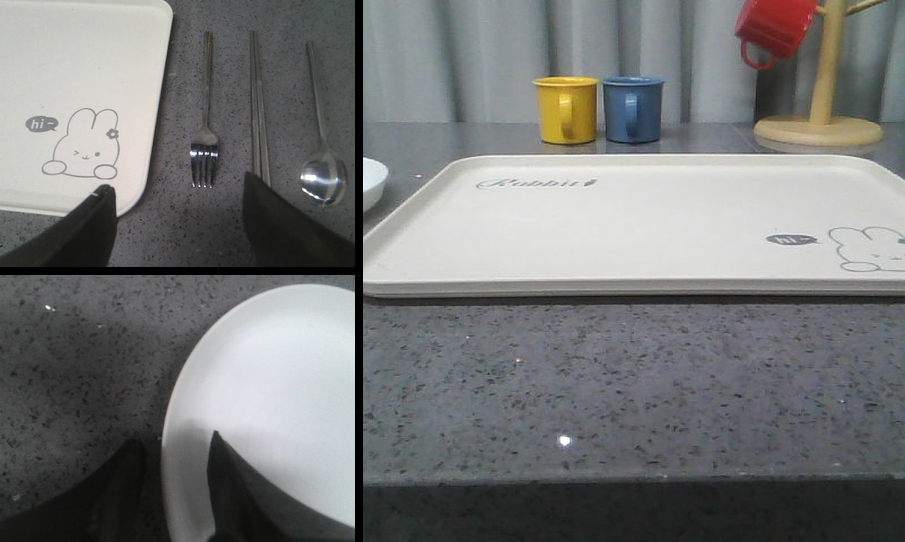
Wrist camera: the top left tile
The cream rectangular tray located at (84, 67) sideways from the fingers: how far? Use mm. 105 to the left
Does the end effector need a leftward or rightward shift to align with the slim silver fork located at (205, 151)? right
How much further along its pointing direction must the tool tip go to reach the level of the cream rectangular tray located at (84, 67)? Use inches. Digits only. 8.1
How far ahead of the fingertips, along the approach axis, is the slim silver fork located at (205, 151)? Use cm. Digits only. 12.3
